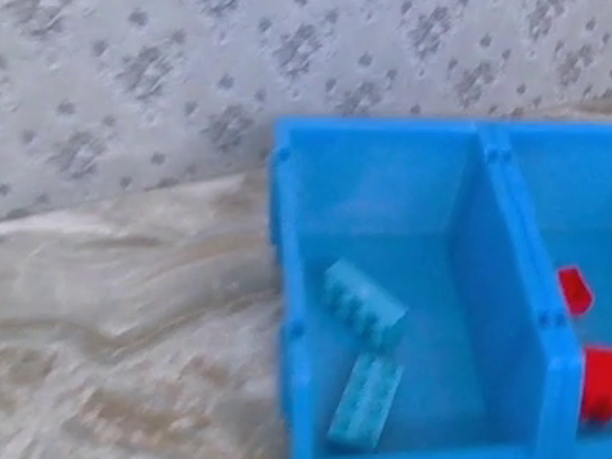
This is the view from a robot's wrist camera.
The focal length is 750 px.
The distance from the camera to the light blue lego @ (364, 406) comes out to 47.9 cm.
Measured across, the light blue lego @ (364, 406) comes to 3.0 cm.
